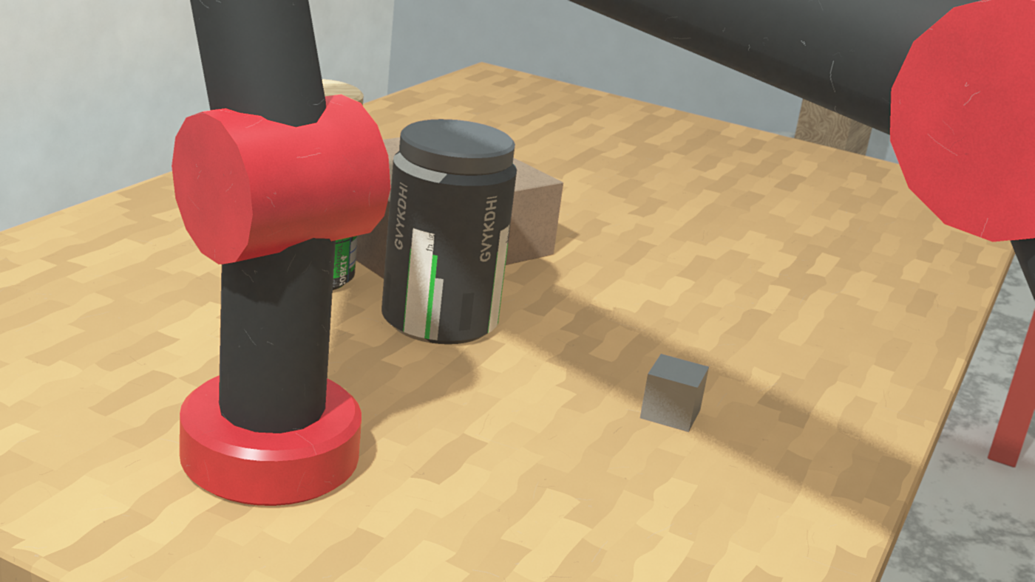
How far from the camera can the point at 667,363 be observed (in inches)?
31.92

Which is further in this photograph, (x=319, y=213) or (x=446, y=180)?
(x=446, y=180)

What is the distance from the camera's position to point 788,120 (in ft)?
14.255

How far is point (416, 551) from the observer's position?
0.652 metres

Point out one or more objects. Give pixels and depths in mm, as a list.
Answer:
- jar (448,230): 828 mm

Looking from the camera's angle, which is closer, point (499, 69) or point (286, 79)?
point (286, 79)

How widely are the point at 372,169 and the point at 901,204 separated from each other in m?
0.781

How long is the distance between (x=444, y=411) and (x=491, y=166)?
0.164 meters

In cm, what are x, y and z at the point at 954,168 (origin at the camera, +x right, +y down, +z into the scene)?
(14.0, -3.9, 40.1)

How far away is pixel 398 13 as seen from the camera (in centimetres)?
372.6

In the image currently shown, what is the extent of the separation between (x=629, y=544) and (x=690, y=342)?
0.267 meters

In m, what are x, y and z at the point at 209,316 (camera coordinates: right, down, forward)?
(-0.213, 0.018, 0.867)

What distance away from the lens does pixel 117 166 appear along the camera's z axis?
1258 millimetres

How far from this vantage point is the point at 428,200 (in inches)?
32.35

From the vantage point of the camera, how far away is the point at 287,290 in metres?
0.640

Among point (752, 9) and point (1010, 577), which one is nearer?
point (752, 9)

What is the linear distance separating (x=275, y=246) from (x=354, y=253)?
307 millimetres

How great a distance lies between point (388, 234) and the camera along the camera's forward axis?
86.3cm
